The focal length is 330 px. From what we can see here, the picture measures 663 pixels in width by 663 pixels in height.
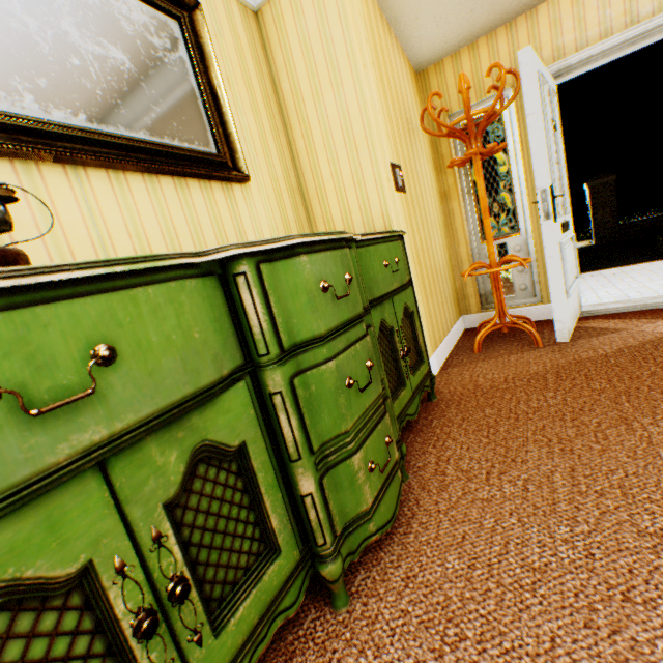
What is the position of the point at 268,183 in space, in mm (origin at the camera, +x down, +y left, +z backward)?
(-1037, 440, -2328)

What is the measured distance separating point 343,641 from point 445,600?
0.34 meters

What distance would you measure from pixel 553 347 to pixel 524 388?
0.82 metres

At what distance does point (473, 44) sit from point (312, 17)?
1881mm

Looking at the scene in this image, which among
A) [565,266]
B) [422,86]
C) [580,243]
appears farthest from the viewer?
[580,243]

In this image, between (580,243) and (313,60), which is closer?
(313,60)

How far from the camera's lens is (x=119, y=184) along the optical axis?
4.85 ft

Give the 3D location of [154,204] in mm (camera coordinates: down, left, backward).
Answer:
(-615, 856, -1607)

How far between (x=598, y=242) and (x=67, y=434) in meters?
16.4

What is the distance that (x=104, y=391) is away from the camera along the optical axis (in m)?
0.61

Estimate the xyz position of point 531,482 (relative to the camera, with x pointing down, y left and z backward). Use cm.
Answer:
(64, -85, -141)

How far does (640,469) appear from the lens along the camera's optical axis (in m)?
1.33

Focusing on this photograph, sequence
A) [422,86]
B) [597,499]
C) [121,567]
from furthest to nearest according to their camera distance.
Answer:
[422,86]
[597,499]
[121,567]

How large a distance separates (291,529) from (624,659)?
0.87m

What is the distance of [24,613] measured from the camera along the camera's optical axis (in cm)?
53

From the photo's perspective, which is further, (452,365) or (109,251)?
(452,365)

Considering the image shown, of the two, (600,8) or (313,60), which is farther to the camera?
(600,8)

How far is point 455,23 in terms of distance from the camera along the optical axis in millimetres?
2947

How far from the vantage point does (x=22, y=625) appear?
0.53 meters

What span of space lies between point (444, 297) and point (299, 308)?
2.72 meters

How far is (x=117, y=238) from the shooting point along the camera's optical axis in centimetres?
145

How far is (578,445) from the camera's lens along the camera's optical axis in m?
1.55

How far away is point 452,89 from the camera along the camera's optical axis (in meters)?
3.37
